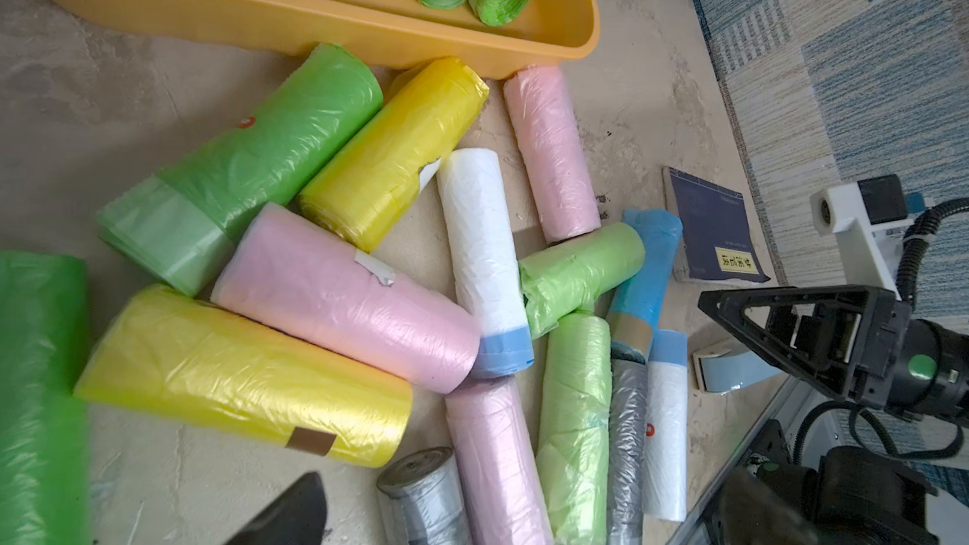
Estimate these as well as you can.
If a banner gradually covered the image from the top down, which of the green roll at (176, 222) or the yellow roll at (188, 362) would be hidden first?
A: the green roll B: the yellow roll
A
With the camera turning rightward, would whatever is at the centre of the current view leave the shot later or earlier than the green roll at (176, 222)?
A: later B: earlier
A
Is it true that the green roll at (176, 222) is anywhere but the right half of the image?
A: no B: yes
B
